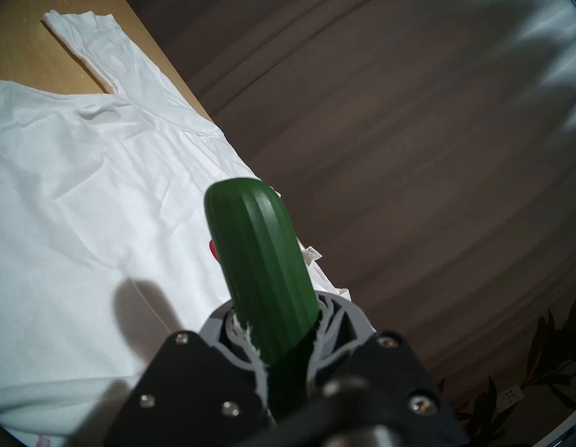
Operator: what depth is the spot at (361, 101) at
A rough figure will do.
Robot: roughly 90 cm
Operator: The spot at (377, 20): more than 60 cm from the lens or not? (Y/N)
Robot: Y
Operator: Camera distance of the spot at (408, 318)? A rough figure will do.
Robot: roughly 106 cm
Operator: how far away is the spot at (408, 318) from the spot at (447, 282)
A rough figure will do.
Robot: roughly 23 cm
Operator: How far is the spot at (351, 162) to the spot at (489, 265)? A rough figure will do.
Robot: roughly 74 cm
